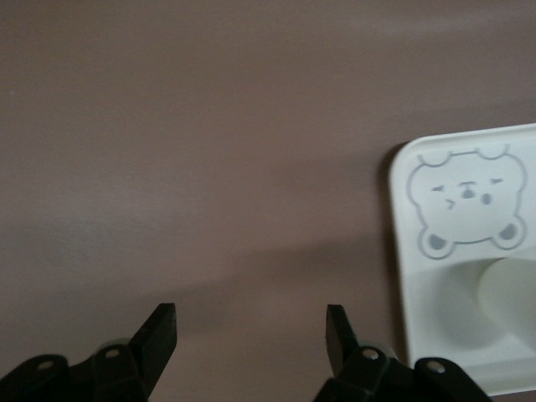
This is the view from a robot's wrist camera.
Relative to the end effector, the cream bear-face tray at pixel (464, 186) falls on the right.
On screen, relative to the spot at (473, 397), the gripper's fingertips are higher.
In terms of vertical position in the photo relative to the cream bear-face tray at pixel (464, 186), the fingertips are further down.
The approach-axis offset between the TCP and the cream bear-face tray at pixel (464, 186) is 4.6 in.
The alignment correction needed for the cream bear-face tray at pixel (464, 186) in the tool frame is 6.9 in to the right and 2.7 in up.
